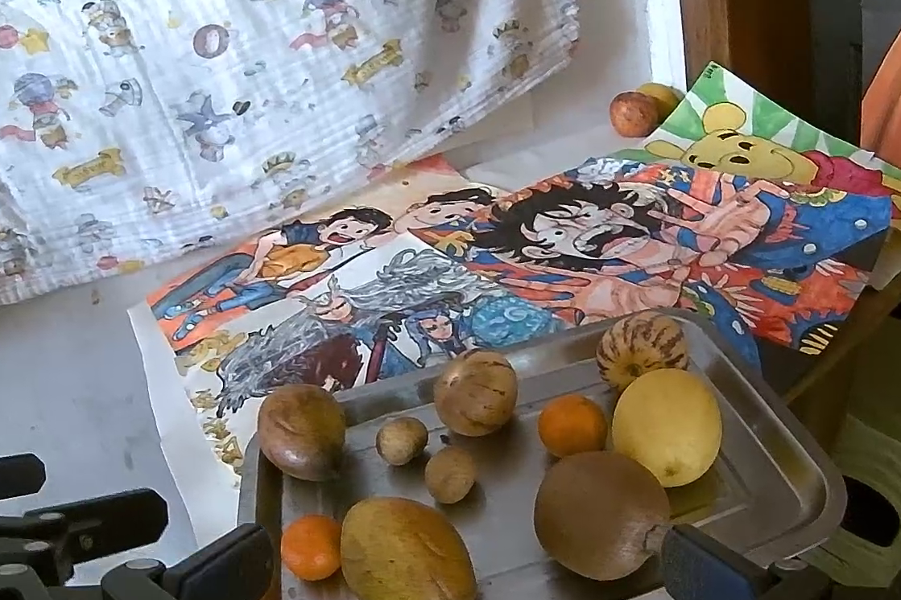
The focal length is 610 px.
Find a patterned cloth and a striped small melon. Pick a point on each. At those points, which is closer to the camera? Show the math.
Patterned cloth: pixel (178, 31), depth ≈ 44.5 cm
Striped small melon: pixel (640, 349), depth ≈ 31.7 cm
Compare the depths: 31.7 < 44.5
Closer to the camera: striped small melon
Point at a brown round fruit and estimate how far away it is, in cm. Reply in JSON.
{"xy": [601, 515], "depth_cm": 24.3}
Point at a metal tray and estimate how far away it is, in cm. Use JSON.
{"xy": [773, 465], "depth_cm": 28.4}
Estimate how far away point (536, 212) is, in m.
0.57
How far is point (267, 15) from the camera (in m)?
0.47
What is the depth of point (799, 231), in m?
0.43
